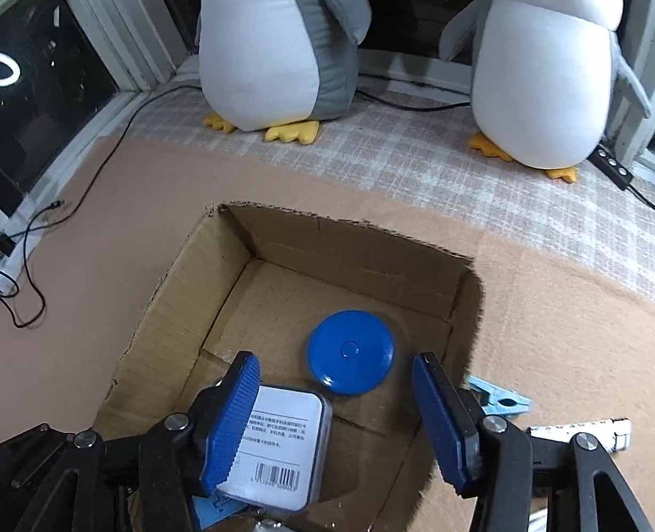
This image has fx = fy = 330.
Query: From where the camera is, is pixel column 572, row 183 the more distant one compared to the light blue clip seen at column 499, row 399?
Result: yes
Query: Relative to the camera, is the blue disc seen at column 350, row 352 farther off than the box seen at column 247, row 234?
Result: no
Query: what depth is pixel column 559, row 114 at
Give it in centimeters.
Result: approximately 17.8 cm
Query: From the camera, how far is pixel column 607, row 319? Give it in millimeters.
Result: approximately 170 mm
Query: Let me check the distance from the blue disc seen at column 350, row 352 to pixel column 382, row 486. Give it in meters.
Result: approximately 0.081 m
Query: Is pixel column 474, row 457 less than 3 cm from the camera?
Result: no
